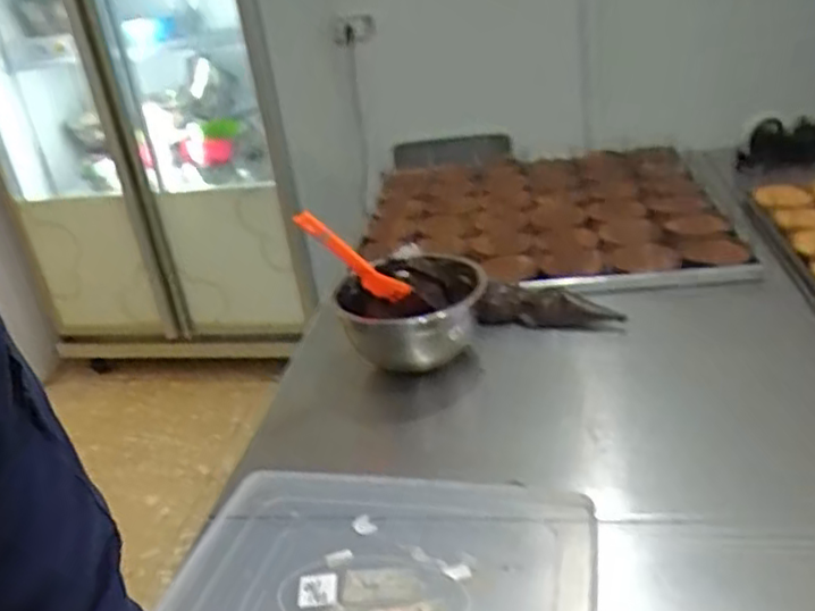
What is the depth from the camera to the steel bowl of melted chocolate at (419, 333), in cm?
92.6
